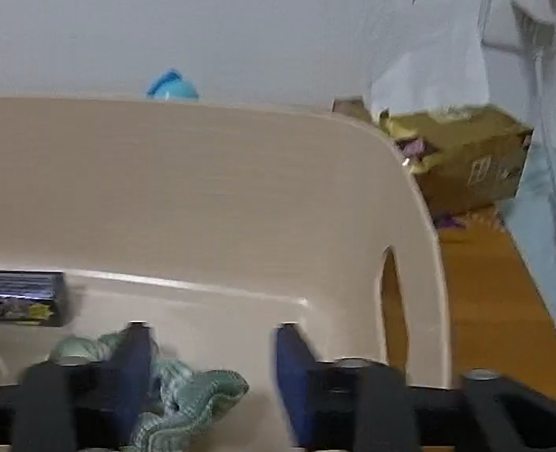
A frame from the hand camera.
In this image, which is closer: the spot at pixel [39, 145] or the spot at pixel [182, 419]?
the spot at pixel [182, 419]
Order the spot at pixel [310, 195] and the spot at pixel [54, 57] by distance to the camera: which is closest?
the spot at pixel [310, 195]
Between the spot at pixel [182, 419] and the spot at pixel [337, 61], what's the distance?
approx. 0.434 meters
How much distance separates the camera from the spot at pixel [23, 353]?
approx. 0.279 meters
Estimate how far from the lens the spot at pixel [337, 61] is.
approx. 0.566 meters
